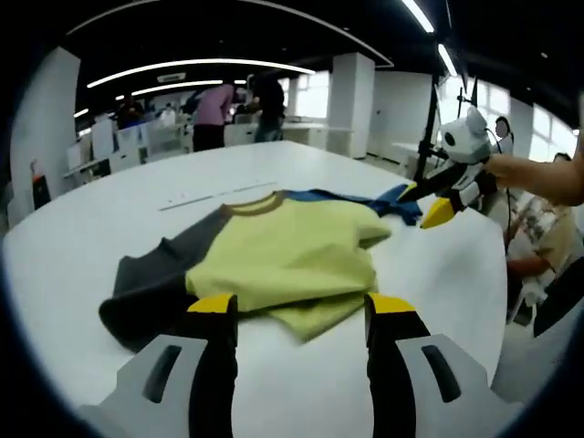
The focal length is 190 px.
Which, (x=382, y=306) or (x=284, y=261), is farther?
(x=284, y=261)

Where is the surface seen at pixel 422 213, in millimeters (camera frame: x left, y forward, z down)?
(-271, 370, -3)

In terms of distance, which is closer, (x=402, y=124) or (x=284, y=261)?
(x=284, y=261)

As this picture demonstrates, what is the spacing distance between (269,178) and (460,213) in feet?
1.81

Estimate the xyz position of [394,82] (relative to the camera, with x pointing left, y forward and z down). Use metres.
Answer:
(-2.388, 3.620, -3.353)

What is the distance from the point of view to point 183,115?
4.25 meters

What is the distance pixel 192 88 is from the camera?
4262 mm

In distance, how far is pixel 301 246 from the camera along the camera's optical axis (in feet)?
0.69

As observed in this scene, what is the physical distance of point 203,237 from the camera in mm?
270

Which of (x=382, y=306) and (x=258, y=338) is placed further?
(x=258, y=338)

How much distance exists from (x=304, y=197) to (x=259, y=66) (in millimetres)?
6176

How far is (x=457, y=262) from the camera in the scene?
0.24 m

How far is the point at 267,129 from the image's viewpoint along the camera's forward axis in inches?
82.68

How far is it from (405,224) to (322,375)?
317 millimetres

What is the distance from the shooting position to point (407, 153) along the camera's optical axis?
1.83m

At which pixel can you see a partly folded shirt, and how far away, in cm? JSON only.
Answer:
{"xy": [292, 255], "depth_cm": 20.5}

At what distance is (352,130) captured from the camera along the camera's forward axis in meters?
3.73

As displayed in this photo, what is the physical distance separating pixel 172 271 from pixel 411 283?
30.4 cm
